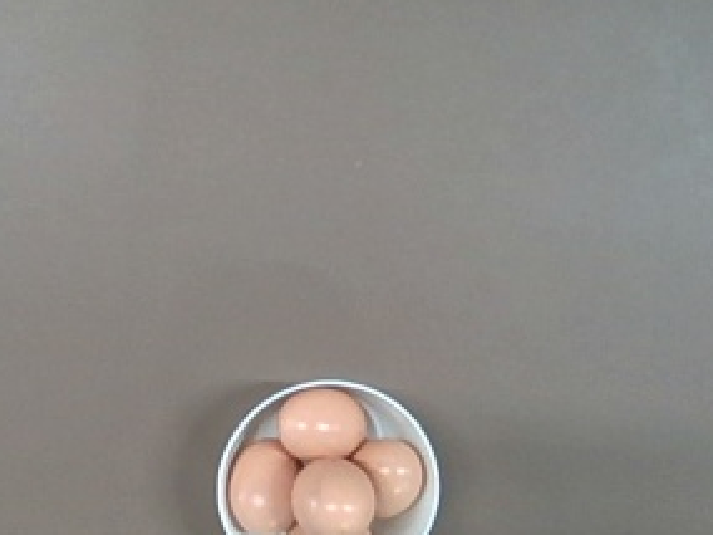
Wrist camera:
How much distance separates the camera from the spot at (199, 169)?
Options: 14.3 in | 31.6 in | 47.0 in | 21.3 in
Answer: 21.3 in
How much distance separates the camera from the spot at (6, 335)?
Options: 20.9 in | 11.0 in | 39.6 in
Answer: 20.9 in
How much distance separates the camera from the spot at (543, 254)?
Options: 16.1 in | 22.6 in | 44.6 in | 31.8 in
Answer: 22.6 in
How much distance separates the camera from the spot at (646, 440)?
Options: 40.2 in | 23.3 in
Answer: 23.3 in
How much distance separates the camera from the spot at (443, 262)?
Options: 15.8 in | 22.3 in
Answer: 22.3 in
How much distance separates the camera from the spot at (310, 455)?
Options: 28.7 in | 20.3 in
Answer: 20.3 in
